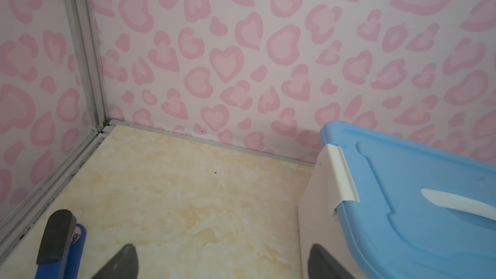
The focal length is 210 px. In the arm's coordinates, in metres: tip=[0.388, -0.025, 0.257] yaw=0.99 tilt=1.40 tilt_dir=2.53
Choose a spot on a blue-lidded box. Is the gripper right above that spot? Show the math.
Blue-lidded box: at (435, 208)
Where the gripper would land: below the image
Gap right in the image ≈ 0.268 m
Gap up in the image ≈ 0.100 m
Image right, in the arm's axes = (cos(yaw), sin(yaw)) = (cos(0.99), sin(0.99)) = (0.549, 0.836)
Image up, in the arm's axes = (-sin(yaw), cos(yaw)) = (-0.836, 0.549)
Move = gap right × image right + gap up × image up = 0.268 × (0.549, 0.836) + 0.100 × (-0.836, 0.549) = (0.064, 0.279) m
Target = tip + move = (0.388, -0.025) + (0.064, 0.279) = (0.452, 0.254) m
Distance to move = √(0.064² + 0.279²) = 0.286 m
Lined up (within 0.02 m)? 0.286 ≥ 0.02, so no
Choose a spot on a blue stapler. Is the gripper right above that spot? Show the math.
Blue stapler: at (58, 267)
Where the gripper would land: below the image
Gap right in the image ≈ -0.153 m
Gap up in the image ≈ 0.068 m
Image right, in the arm's axes = (cos(yaw), sin(yaw)) = (cos(0.99), sin(0.99)) = (0.549, 0.836)
Image up, in the arm's axes = (-sin(yaw), cos(yaw)) = (-0.836, 0.549)
Move = gap right × image right + gap up × image up = -0.153 × (0.549, 0.836) + 0.068 × (-0.836, 0.549) = (-0.141, -0.091) m
Target = tip + move = (0.388, -0.025) + (-0.141, -0.091) = (0.247, -0.116) m
Distance to move = √((-0.141)² + (-0.091)²) = 0.168 m
Lined up (within 0.02 m)? 0.168 ≥ 0.02, so no
